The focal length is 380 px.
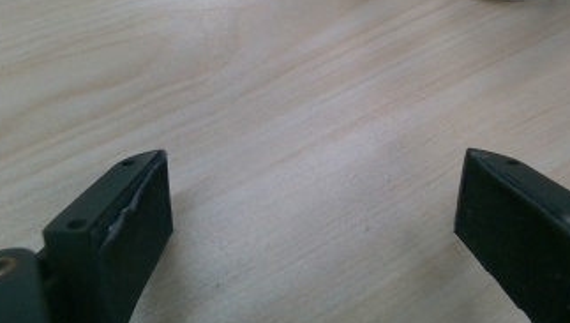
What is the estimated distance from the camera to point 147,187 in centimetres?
8.0

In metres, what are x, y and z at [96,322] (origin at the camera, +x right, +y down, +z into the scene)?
(-0.032, 0.027, 0.065)

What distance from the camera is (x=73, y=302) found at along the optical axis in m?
0.064

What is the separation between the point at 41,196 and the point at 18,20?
0.226ft

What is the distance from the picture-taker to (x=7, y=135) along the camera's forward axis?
11.4 cm

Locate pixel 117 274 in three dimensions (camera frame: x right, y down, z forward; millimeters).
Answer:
(-30, 20, 68)

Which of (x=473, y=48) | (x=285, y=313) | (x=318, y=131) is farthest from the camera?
(x=473, y=48)

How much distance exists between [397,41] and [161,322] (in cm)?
12.5

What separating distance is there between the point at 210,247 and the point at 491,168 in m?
0.074

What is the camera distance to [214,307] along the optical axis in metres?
0.103

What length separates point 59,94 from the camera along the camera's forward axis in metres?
0.122

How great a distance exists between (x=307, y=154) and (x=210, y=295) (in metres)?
0.051

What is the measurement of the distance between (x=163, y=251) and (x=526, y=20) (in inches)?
6.64

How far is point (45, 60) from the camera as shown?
4.95 inches

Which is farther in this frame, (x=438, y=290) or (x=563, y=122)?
(x=563, y=122)

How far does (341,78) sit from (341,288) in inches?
2.80

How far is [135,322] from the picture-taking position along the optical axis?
9.9 centimetres

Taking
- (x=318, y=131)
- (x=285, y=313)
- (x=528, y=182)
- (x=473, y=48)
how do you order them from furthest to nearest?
(x=473, y=48) → (x=318, y=131) → (x=285, y=313) → (x=528, y=182)

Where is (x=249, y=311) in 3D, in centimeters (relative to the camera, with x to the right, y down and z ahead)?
(-0.9, 4.0, 10.4)

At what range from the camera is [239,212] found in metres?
0.114

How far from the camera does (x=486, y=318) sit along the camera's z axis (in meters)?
0.110

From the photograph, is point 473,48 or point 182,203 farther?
point 473,48
